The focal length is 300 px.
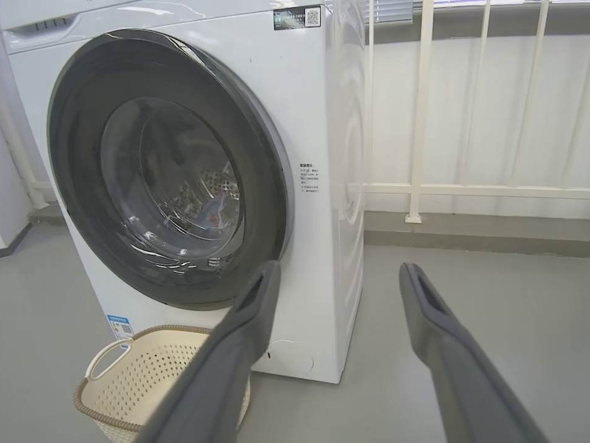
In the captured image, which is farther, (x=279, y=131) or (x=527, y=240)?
(x=527, y=240)

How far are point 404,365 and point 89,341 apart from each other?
809 millimetres

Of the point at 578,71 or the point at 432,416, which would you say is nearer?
the point at 432,416

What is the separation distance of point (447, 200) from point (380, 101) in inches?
19.68

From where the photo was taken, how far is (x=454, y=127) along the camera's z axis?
1.073 meters

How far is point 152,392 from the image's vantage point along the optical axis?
2.198 feet

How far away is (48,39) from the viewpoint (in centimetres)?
52.7

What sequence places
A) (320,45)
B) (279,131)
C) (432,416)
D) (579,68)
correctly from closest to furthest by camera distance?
(320,45) < (279,131) < (432,416) < (579,68)

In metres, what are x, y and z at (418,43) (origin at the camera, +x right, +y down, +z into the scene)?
(0.421, -0.611, 0.980)

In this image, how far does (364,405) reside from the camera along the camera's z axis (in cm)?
57.8

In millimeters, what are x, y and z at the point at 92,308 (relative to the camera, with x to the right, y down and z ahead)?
(-609, 263, 971)

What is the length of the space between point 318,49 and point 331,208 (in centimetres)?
22.2

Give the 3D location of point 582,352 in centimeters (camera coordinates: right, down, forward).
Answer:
(66.0, 30.5, 60.4)

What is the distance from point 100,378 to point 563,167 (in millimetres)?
1509

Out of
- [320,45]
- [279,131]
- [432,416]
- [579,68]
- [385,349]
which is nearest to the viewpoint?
[320,45]

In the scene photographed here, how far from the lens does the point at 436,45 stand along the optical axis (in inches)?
39.32

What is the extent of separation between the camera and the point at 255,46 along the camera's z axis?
41.9 centimetres

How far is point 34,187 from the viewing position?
5.284 feet

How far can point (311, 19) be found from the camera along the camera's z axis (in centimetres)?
38.5

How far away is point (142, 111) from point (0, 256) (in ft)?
4.490

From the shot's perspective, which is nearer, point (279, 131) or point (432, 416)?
point (279, 131)

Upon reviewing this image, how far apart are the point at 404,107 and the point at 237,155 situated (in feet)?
2.752

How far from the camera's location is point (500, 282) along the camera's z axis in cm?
89.4
